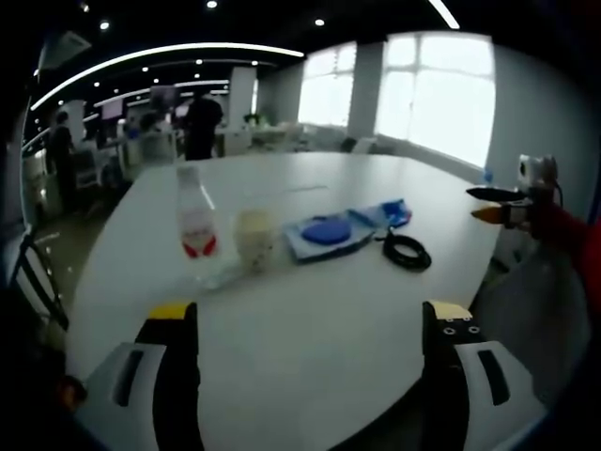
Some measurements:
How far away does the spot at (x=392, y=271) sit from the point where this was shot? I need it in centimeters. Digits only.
33.2

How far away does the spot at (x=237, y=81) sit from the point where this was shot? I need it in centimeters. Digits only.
435.0

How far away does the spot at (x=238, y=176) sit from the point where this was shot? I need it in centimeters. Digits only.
72.6

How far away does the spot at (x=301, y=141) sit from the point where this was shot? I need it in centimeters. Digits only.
288.5

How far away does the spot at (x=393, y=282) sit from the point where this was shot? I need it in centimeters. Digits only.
30.6

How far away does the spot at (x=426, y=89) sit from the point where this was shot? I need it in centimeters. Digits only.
187.6

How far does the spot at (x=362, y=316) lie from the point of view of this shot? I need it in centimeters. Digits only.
24.5

